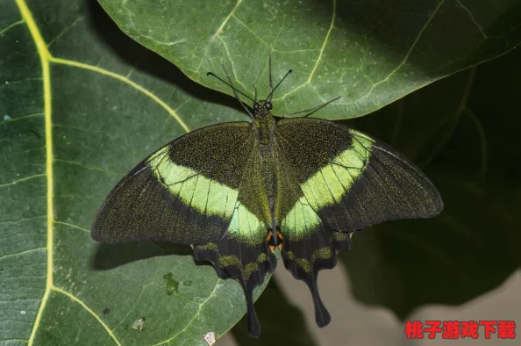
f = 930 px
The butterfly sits 0.23 m from the camera.
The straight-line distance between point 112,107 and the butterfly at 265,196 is 0.04 m.
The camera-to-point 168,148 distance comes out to 0.22 m.
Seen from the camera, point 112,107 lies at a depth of 0.22 m.
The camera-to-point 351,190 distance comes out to 0.22 m.
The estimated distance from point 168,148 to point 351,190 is 0.04 m.
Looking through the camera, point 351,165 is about 0.22 m away.
